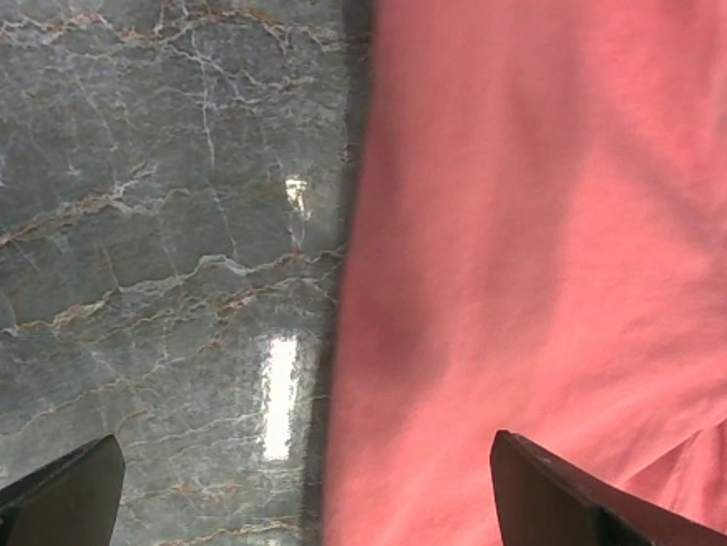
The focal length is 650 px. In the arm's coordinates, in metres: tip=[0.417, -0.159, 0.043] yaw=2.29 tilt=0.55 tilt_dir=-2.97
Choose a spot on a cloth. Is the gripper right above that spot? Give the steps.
Cloth: pixel (591, 256)
Where the gripper would land: (269, 395)
Offset right in the image: about 0.095 m
Offset up in the image: about 0.033 m
Image right, in the arm's axes = (cos(yaw), sin(yaw)) = (cos(2.29), sin(2.29)) = (-0.659, 0.752)
Image up, in the arm's axes = (-sin(yaw), cos(yaw)) = (-0.752, -0.659)
Move = offset right * image right + offset up * image up = 0.095 * (-0.659, 0.752) + 0.033 * (-0.752, -0.659) = (-0.087, 0.050) m
Goal = tip + move = (0.417, -0.159) + (-0.087, 0.050) = (0.330, -0.109) m
Length of the move = sqrt((-0.087)^2 + 0.050^2) = 0.100 m
Lined up (within 0.02 m)? 0.100 >= 0.02, so no
